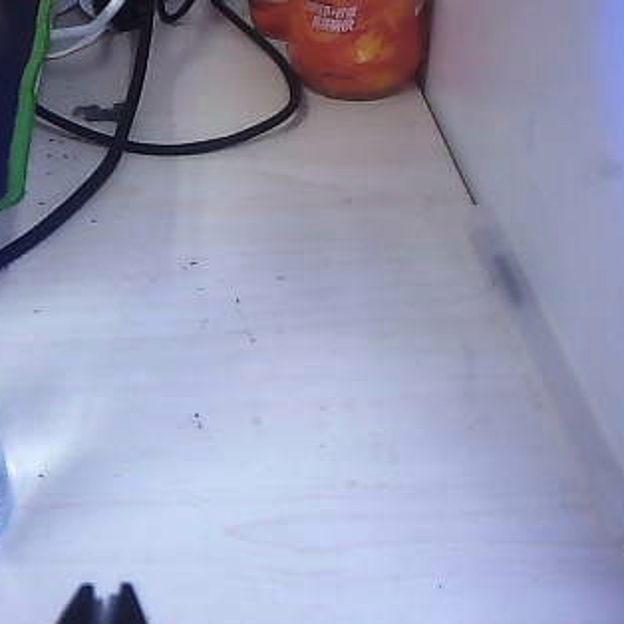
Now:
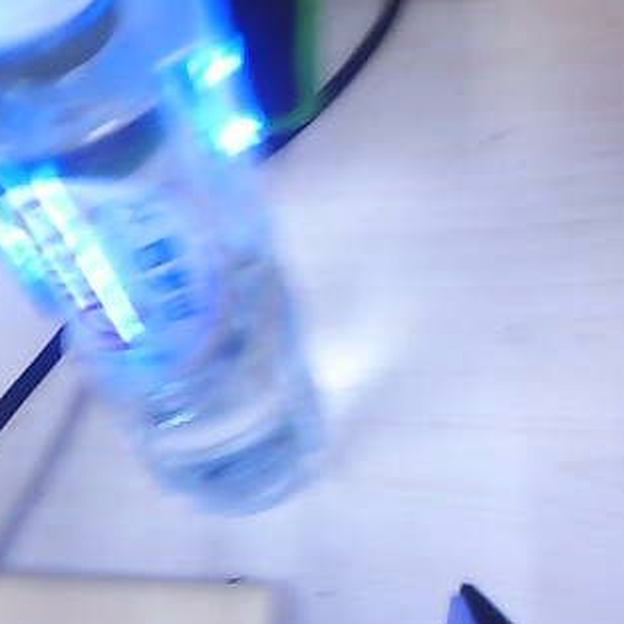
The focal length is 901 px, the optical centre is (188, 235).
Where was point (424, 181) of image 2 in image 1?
[127, 297]
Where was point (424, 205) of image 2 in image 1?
[125, 316]
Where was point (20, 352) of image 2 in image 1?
out of view
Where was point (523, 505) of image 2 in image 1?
[194, 571]
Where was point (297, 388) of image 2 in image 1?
out of view
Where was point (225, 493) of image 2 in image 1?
out of view
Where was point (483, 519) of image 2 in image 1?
[157, 587]
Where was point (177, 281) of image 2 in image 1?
out of view
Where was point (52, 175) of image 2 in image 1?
out of view
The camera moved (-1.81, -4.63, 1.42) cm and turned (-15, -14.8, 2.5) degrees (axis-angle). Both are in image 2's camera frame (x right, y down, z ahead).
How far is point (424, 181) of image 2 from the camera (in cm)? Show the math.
Same point in image 1: (127, 297)
Lens distortion: small
With the camera's turn undone = (127, 297) rotated by (15, 14.8, -2.5) degrees = (362, 54)
Disparity in y = 54 − 181 = -127 px
Pixels from centre = 54 − 235 = -181 px
Depth = (focal length × move down − pixels from centre × move ahead) ÷ disparity = (901 × (-4.63) − (-181) × 1.42) ÷ (-127) = (-4171.63 − (-257.02)) ÷ (-127) = -3914.61 ÷ (-127) = 30.8 cm
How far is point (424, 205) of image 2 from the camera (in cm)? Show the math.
Same point in image 1: (125, 316)
Lens distortion: small
With the camera's turn undone = (125, 316) rotated by (15, 14.8, -2.5) degrees = (360, 74)
Disparity in y = 74 − 205 = -131 px
Pixels from centre = 74 − 235 = -161 px
Depth = (focal length × move down − pixels from centre × move ahead) ÷ disparity = (901 × (-4.63) − (-161) × 1.42) ÷ (-131) = (-4171.63 − (-228.62)) ÷ (-131) = -3943.01 ÷ (-131) = 30.1 cm
